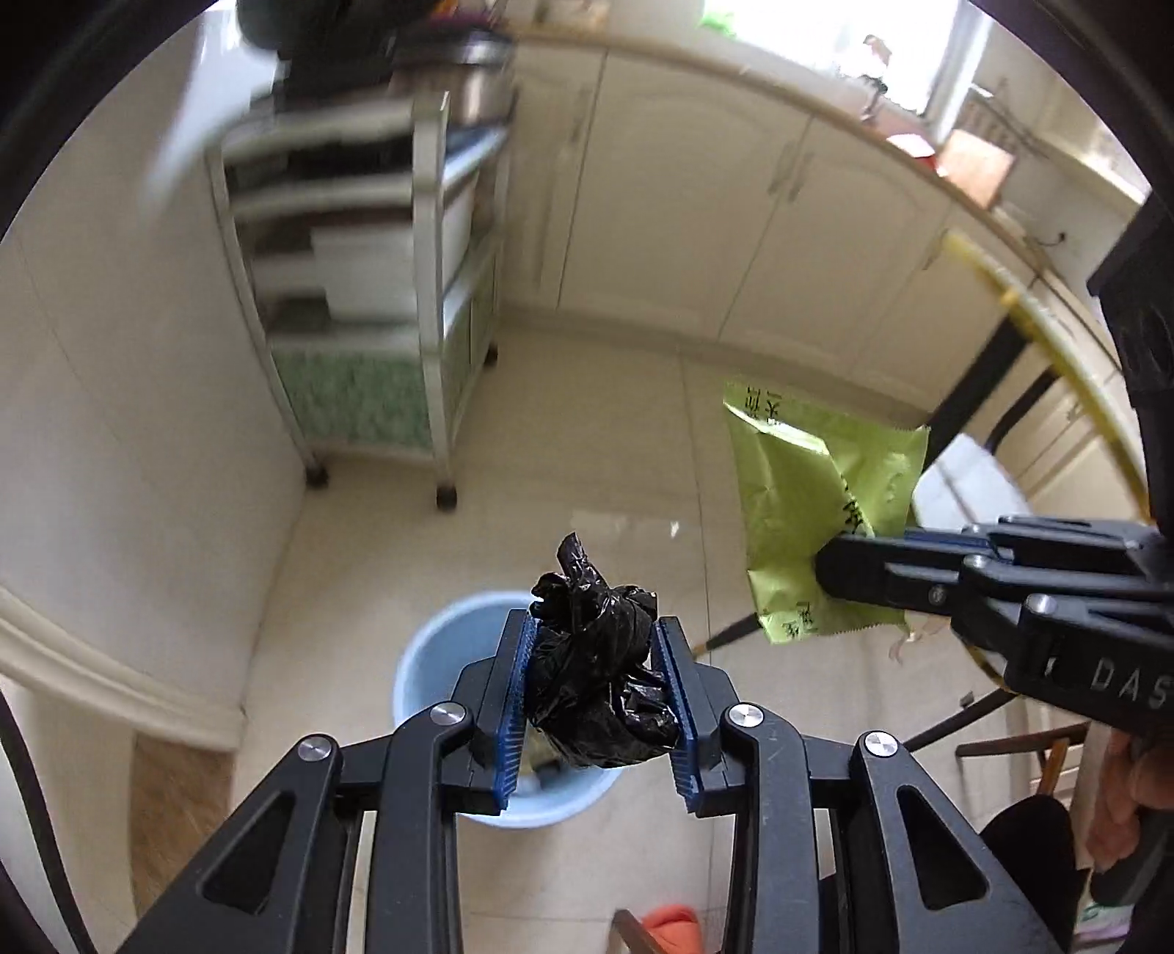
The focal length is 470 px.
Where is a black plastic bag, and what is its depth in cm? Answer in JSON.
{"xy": [593, 697], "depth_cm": 9.4}
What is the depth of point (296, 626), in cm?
71.0
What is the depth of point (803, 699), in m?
0.778
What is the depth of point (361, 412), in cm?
77.2
